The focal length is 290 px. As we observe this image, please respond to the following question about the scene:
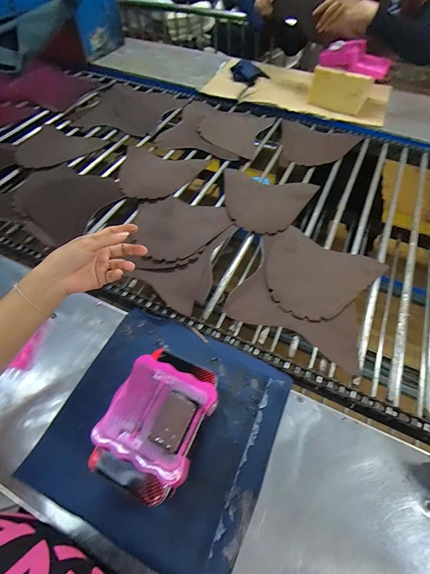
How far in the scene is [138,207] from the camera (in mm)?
722

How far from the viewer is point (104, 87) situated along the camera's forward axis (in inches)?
43.28

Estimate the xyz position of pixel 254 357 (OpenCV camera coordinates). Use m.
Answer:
(0.069, 0.125, 0.516)

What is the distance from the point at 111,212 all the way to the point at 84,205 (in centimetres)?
16.3

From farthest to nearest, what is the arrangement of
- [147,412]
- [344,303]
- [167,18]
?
[167,18] → [344,303] → [147,412]

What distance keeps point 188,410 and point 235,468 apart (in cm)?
14.8

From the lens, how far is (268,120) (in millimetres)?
946

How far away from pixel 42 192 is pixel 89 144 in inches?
9.15

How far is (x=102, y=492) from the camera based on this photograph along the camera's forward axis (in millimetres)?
394

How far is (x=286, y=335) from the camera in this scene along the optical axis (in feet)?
1.770

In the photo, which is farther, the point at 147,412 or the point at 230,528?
the point at 230,528

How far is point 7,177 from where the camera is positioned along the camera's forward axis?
778 millimetres

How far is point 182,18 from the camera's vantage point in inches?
56.38

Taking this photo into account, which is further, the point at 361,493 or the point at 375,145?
the point at 375,145

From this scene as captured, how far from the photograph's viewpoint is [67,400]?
1.474 ft

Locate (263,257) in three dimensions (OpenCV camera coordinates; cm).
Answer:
(10.5, -6.4, 62.9)

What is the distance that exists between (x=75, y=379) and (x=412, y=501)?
0.516 m

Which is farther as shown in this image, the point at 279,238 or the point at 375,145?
the point at 375,145

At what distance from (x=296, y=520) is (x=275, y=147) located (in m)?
0.895

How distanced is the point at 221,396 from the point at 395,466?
0.261 metres

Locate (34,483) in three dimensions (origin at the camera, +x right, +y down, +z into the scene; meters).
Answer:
(-0.244, 0.265, 0.394)

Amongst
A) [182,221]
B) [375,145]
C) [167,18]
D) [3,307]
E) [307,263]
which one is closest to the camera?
[3,307]

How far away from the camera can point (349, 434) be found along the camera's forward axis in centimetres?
43.5
